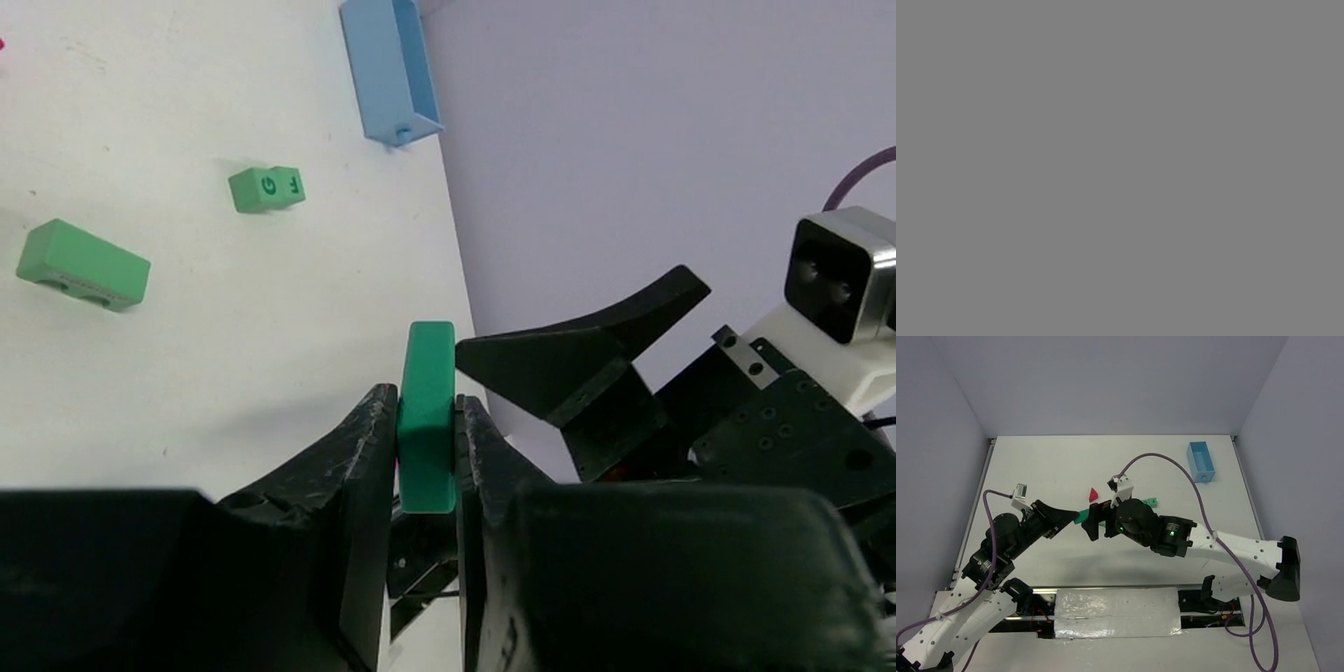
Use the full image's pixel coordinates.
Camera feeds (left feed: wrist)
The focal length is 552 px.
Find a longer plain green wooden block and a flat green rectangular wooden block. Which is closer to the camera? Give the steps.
Longer plain green wooden block: at (84, 265), depth: about 31.3 cm
Flat green rectangular wooden block: at (427, 412), depth: about 14.7 cm
Compare the depths: 14.7 < 31.3
Closer to the camera: flat green rectangular wooden block
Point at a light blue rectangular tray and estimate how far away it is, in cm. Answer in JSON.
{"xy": [389, 67], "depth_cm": 64.1}
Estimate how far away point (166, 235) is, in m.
0.399
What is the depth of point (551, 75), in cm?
81.3
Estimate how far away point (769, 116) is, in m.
0.694
